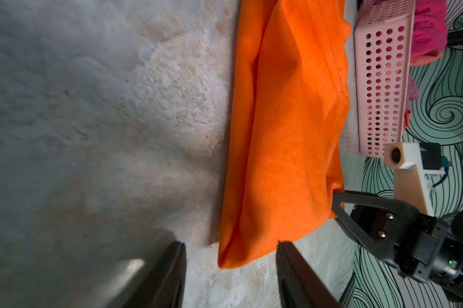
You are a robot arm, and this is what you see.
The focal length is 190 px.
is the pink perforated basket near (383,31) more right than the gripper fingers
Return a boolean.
True
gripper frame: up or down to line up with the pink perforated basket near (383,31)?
The gripper should go up.
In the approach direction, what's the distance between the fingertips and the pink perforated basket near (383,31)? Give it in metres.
About 0.311 metres along the axis.
